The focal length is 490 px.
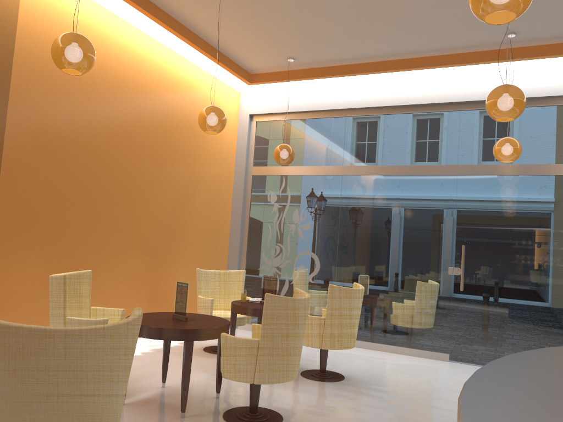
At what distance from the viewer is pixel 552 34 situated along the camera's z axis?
220 inches

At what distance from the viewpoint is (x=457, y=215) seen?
21.6ft

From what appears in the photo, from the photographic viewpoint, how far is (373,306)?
22.8 ft

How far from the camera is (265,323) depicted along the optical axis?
3.55m

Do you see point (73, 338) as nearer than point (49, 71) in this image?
Yes

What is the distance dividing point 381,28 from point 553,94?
2.39 meters

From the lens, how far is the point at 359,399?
4.52m

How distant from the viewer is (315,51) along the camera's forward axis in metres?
6.53

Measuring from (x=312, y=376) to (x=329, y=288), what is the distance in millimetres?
1018

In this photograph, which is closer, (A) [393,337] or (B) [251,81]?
(A) [393,337]

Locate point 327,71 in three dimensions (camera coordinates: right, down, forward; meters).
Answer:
(0.66, -2.01, 7.04)

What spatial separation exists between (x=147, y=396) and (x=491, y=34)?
534 centimetres

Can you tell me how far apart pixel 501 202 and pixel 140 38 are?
503cm

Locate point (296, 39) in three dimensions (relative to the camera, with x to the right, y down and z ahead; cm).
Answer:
(19, -218, 619)

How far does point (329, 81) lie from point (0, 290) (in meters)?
5.11

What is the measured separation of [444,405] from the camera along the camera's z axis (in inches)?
179

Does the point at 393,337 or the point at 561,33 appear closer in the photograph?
the point at 561,33

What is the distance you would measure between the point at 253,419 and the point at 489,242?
4.12 m

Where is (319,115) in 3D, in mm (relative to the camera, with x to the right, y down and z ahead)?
(594, -1493, 7586)

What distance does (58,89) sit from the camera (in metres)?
4.92

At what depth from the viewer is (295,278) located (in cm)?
750

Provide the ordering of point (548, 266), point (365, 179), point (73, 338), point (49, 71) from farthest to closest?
point (365, 179)
point (548, 266)
point (49, 71)
point (73, 338)

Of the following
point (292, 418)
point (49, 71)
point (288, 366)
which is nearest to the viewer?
point (288, 366)
